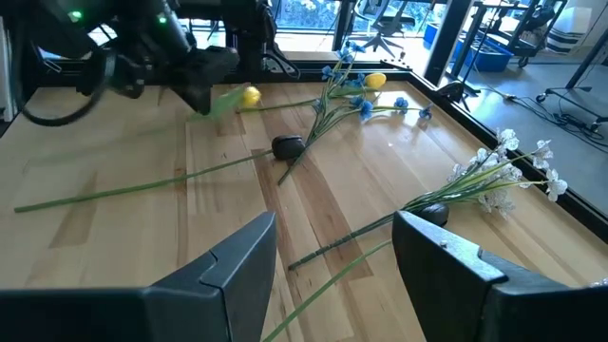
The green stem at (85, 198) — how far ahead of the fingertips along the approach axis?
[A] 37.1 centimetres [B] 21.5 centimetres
B
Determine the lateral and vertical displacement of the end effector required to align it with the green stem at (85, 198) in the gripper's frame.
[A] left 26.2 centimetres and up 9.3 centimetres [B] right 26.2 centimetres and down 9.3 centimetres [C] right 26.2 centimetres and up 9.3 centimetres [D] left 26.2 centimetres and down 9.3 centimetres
D
